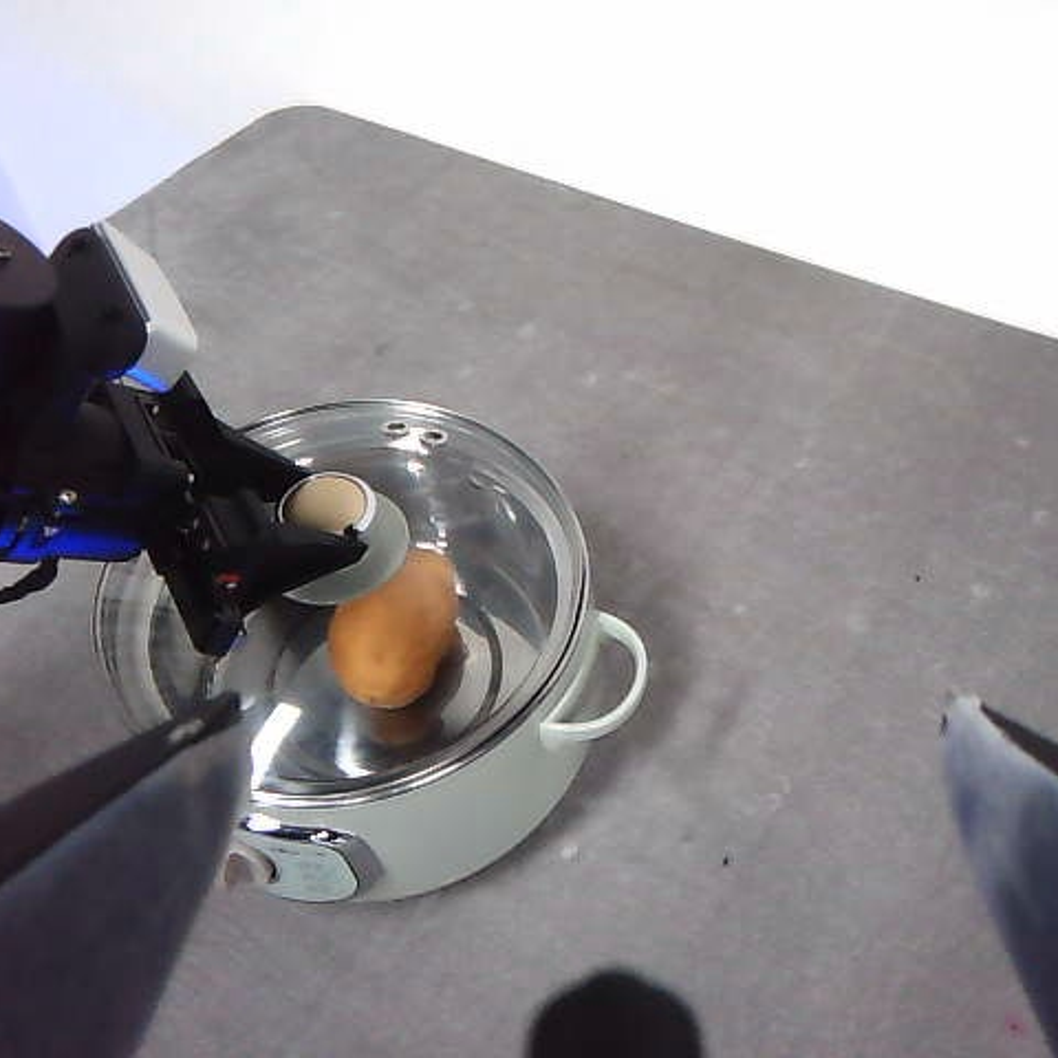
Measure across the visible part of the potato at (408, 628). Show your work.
True span ~ 7.7 cm
Edges: (340, 682), (455, 593)
Span in the image = sqrt((455 - 340)**2 + (682 - 593)**2) = 145 px
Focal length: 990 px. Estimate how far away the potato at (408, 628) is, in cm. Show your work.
Distance from the camera = focal length * true span / span in the image = 990 * 7.7 / 145 = 52.6 cm
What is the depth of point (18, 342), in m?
0.310
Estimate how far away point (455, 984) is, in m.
0.509
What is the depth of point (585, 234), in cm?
92.3
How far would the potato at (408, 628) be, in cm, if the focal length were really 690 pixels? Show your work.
Distance from the camera = focal length * true span / span in the image = 690 * 7.7 / 145 = 36.6 cm
